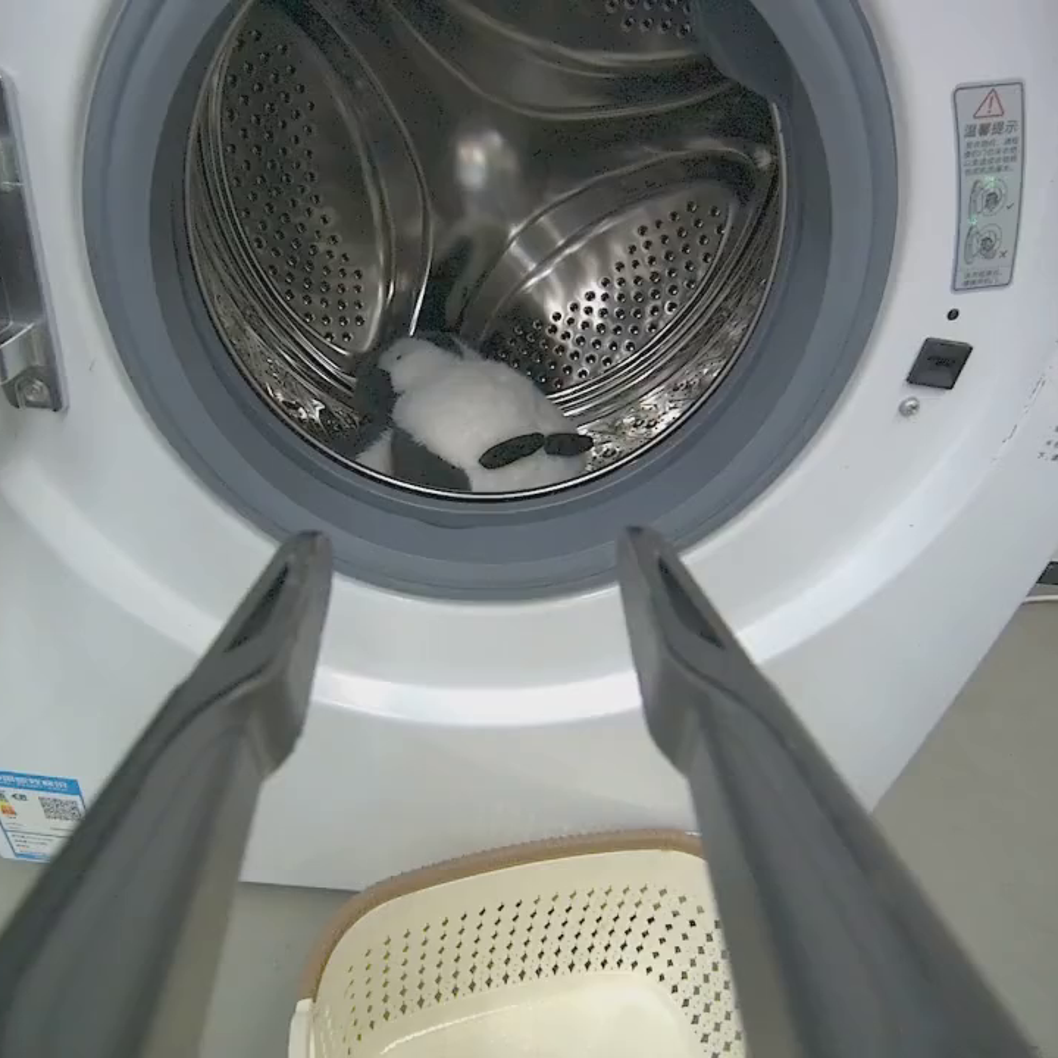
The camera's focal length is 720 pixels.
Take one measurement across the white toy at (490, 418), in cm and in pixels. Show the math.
True size ≈ 17.2 cm
Endpoints: (362, 406), (573, 427)
Size in the image = √((573 - 362)² + (427 - 406)²) = 212 px
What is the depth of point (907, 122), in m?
0.27
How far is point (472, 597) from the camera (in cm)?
40.2
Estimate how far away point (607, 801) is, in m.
0.47
